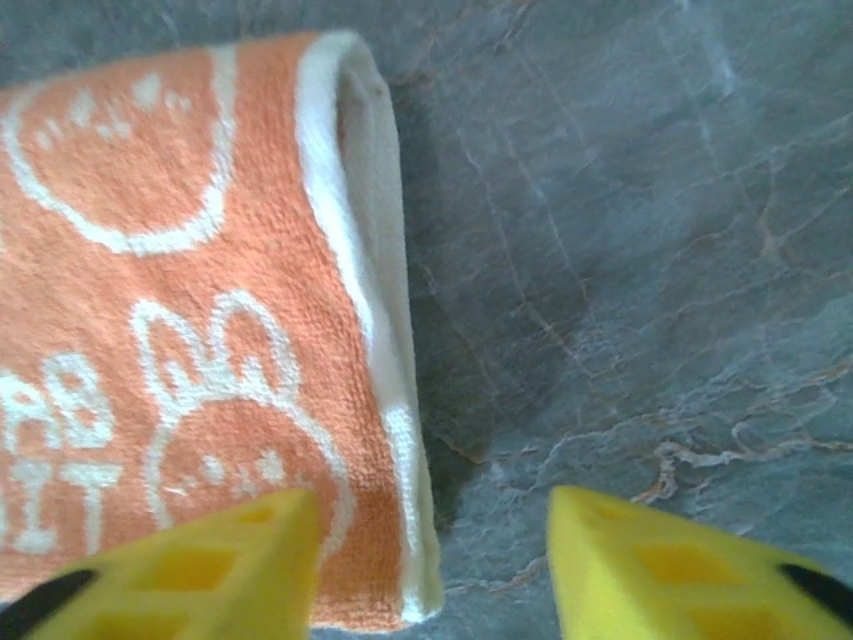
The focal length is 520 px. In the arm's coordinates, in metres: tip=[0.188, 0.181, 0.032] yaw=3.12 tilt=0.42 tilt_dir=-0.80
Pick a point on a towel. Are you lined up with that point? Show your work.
Towel: at (208, 354)
Going straight down, the gripper lands at: (435, 508)
Error right in the picture ~ -0.046 m
Error up in the picture ~ 0.026 m
Picture right, in the arm's axes = (cos(yaw), sin(yaw)) = (cos(3.12), sin(3.12)) = (-1.000, 0.022)
Picture up, in the arm's axes = (-sin(yaw), cos(yaw)) = (-0.022, -1.000)
Move = error right * picture right + error up * picture up = -0.046 * (-1.000, 0.022) + 0.026 * (-0.022, -1.000) = (0.045, -0.027) m
New position = tip + move = (0.188, 0.181) + (0.045, -0.027) = (0.233, 0.154) m
Length of the move = sqrt(0.045**2 + (-0.027)**2) = 0.052 m
Lined up (within 0.02 m)? 0.052 >= 0.02, so no
